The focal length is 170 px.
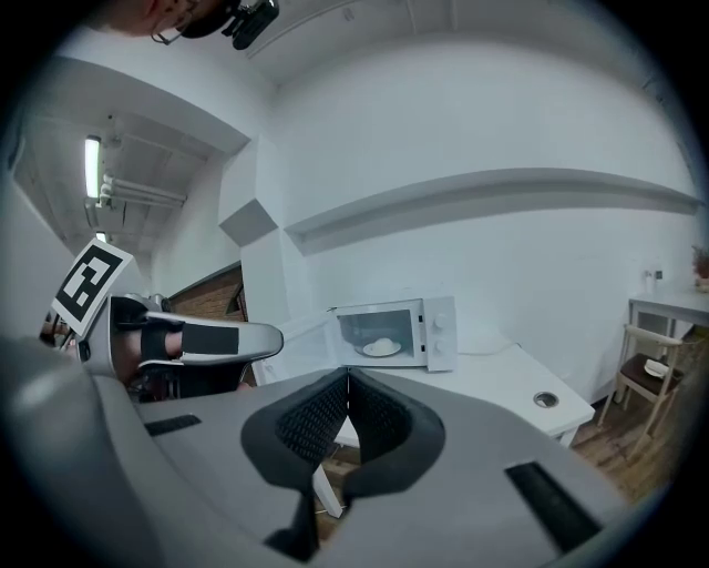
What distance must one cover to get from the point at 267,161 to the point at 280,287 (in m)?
0.774

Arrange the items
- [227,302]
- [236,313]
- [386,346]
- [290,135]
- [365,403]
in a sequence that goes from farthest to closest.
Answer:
[227,302]
[236,313]
[290,135]
[386,346]
[365,403]

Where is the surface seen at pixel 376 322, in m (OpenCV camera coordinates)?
(0.121, 0.199, 0.838)

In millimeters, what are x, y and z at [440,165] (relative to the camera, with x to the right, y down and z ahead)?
(379, -507, 586)

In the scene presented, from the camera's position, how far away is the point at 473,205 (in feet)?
2.219

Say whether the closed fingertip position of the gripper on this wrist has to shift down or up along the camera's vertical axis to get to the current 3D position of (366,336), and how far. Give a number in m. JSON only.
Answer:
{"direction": "down", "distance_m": 0.226}

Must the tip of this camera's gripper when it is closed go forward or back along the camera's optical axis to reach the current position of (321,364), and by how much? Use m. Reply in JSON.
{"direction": "forward", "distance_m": 0.407}

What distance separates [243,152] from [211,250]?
3.098 ft

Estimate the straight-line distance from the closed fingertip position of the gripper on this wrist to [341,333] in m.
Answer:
0.557

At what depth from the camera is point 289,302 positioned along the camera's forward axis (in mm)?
861

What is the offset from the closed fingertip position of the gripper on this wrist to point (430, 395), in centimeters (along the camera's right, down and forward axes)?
(4.5, 0.1, -3.9)

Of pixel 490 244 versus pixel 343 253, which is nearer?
pixel 490 244

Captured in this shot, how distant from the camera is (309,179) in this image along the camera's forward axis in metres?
0.824

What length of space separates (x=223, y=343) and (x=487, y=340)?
88.6cm

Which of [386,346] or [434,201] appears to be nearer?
[386,346]

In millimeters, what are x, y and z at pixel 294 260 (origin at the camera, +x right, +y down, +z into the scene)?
(-341, -136, 943)

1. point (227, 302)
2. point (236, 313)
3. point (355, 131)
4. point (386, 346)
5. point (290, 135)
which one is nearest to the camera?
point (386, 346)

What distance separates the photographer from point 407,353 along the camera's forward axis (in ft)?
1.892

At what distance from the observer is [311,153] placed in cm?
81.8

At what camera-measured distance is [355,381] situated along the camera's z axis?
9.5cm

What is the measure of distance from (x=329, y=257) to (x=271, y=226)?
0.378 meters

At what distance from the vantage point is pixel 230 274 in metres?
1.365

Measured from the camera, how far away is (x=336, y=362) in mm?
594

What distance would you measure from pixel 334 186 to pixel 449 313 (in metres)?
0.759

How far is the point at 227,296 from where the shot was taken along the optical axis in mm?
1398

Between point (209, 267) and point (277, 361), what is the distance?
1550 mm

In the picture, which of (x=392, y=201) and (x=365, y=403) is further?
(x=392, y=201)
